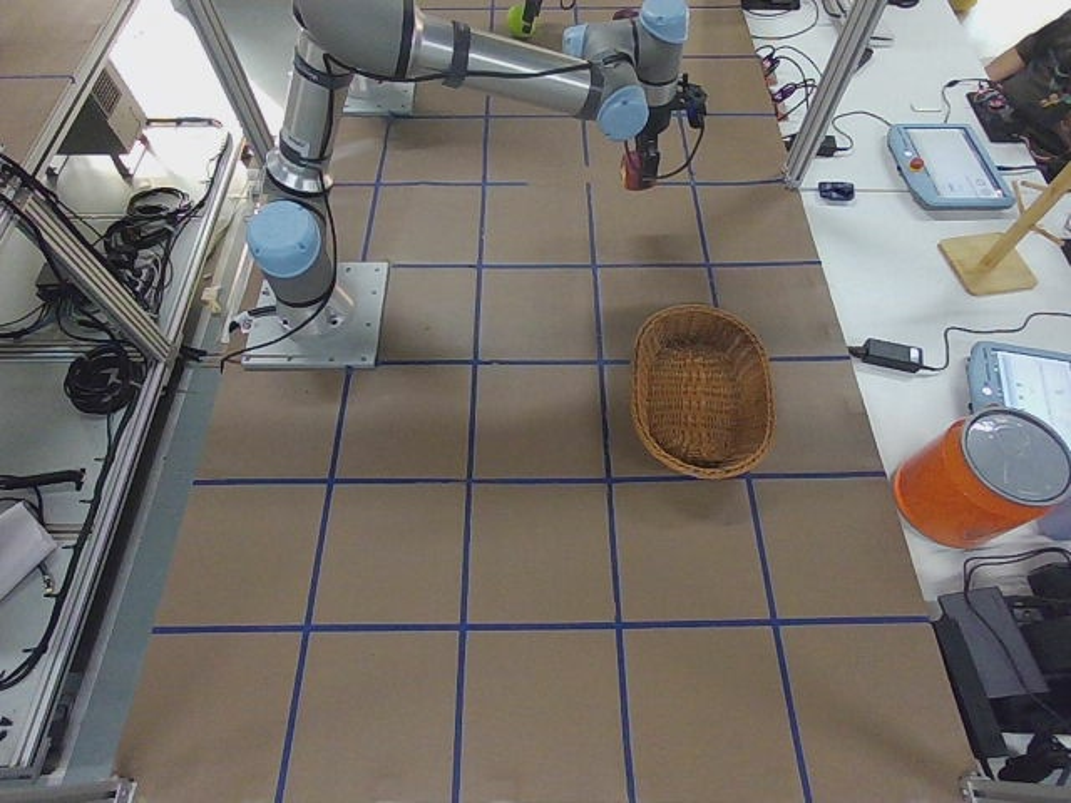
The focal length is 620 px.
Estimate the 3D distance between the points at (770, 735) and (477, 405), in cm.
68.7
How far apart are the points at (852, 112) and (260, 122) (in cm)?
148.2
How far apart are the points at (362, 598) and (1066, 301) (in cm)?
156.3
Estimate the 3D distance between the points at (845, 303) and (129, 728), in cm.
149.6
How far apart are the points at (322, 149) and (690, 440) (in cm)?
79.5
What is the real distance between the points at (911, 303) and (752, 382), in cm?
52.5
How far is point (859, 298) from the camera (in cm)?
134.8
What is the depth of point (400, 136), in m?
1.505
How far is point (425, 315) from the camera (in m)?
1.239
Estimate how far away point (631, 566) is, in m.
0.990
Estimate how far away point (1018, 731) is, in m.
0.926
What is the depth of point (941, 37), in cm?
183.7
